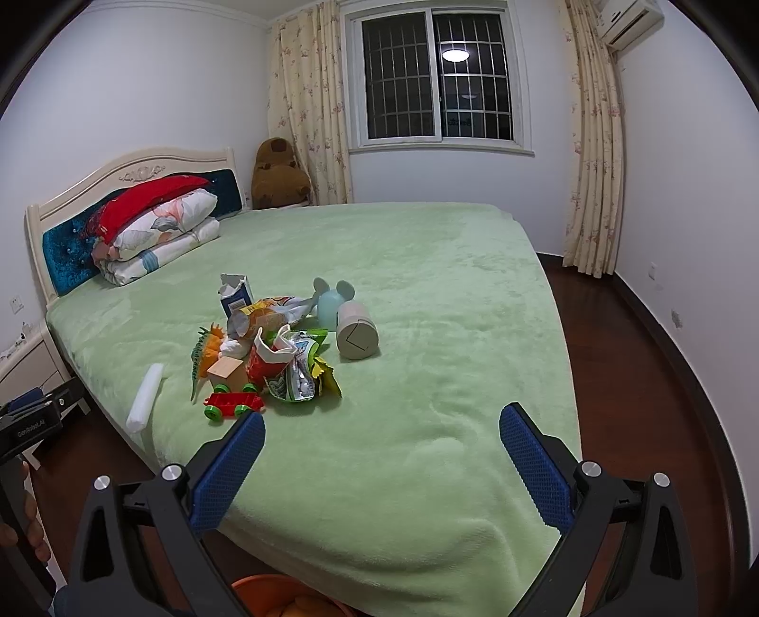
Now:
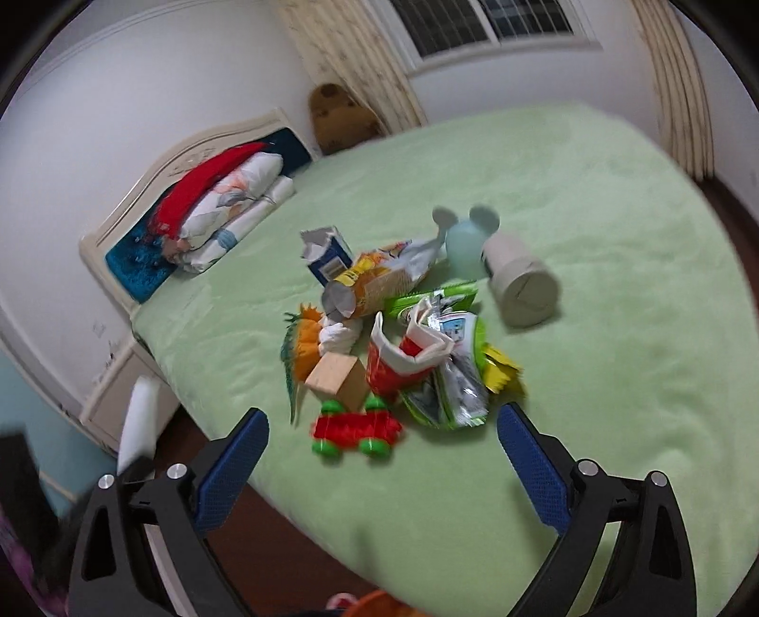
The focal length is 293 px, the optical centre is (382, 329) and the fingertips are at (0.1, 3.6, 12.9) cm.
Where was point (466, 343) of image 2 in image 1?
[305, 353]
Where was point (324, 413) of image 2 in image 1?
[215, 391]
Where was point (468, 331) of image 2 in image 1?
[308, 347]
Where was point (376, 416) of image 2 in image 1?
[248, 394]
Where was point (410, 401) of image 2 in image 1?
[271, 386]
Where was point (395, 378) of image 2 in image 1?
[263, 365]
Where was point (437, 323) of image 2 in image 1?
[293, 342]
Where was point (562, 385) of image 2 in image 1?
[366, 390]
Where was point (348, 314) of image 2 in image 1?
[242, 334]
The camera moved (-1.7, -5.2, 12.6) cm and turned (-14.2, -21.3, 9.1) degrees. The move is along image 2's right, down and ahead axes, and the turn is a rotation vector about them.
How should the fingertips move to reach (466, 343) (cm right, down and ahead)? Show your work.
In image 1: (305, 353)
Lens distortion: small
With the camera's turn undone = (305, 353) rotated by (14.2, 21.3, -9.1) degrees = (415, 283)
Disparity in y = 283 - 343 = -60 px
Pixels from centre = 283 - 329 = -46 px
Depth = (focal length · move down - pixels from centre · move ahead) / disparity = (293 · (-5.2) - (-46) · 12.6) / (-60) = (-1523.6 - (-579.6)) / (-60) = -944 / (-60) = 15.7 cm
Right of the camera = (x - centre x) · depth / focal length = (466 - 382) · 15.7 / 293 = 4.5 cm
Down from the camera = (y - centre y) · depth / focal length = (343 - 329) · 15.7 / 293 = 0.8 cm
Offset = (right, down, depth) - fingertips = (4.5, 0.8, 15.7) - (0.1, 3.6, 12.9) = (4.4, -2.8, 2.8) cm
Would the fingertips close on that exact spot? no
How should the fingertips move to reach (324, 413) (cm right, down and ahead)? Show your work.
In image 1: (215, 391)
Lens distortion: too large to triangulate
Estimated depth ≈ 21.1 cm
Right of the camera ≈ -4.4 cm
Down from the camera ≈ 6.3 cm
Offset = (right, down, depth) - fingertips = (-4.4, 6.3, 21.1) - (0.1, 3.6, 12.9) = (-4.5, 2.7, 8.2) cm
Would the fingertips close on that exact spot? no
